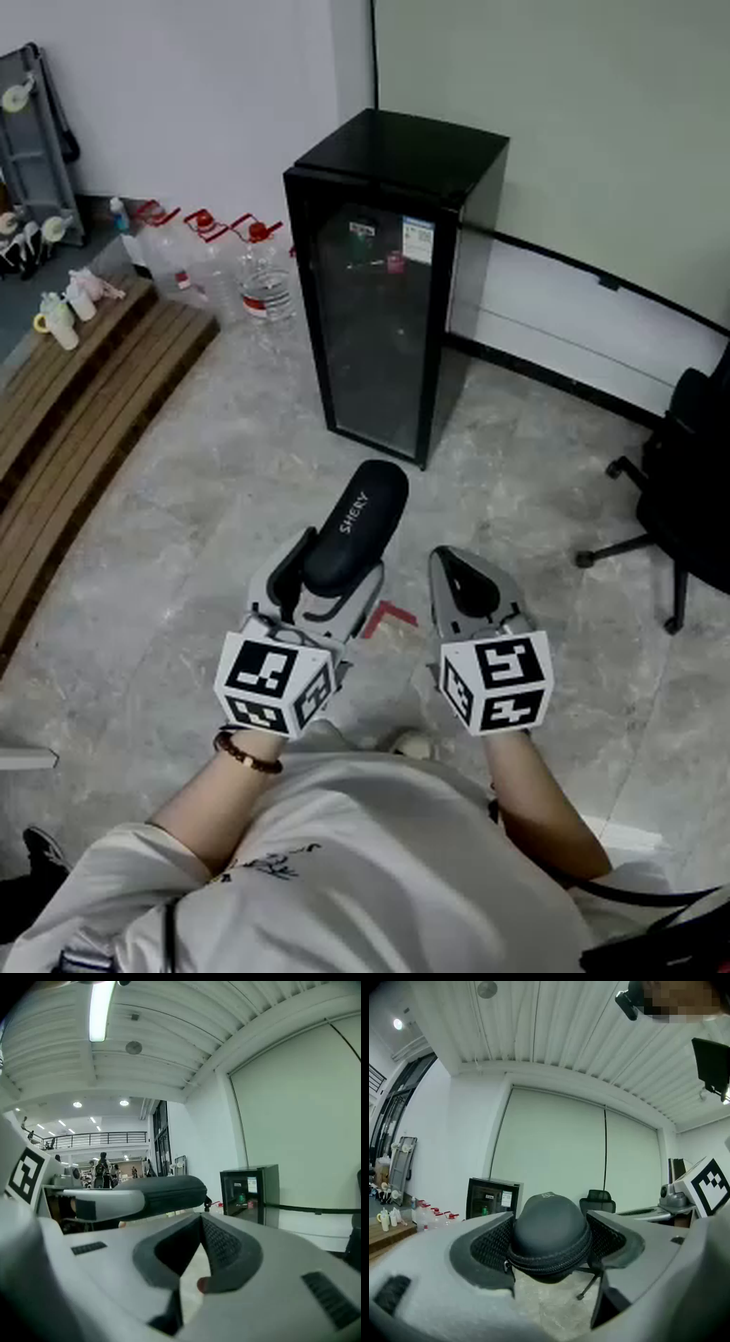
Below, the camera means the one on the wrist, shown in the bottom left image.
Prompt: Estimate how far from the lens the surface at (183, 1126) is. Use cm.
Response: Roughly 265.5 centimeters from the viewpoint.

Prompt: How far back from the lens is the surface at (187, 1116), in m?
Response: It's about 2.461 meters away.

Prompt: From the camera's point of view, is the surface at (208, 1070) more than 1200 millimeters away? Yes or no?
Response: Yes

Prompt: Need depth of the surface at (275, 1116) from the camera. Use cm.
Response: I'd estimate 90.6 centimeters.

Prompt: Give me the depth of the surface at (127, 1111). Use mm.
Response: The depth is 7162 millimeters.

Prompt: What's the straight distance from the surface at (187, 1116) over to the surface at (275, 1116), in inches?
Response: Best guess: 75.3 inches.

